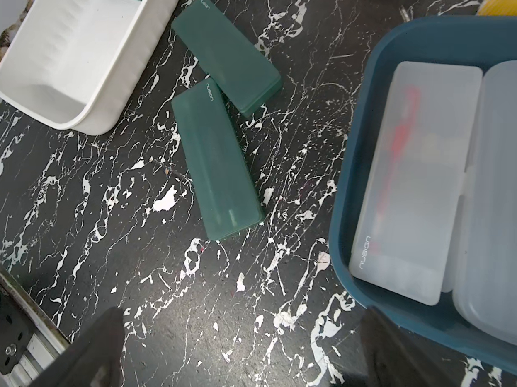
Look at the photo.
Query: how far the dark teal-blue plastic tub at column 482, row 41 from gripper fingers
In cm, please.
Result: 30.1 centimetres
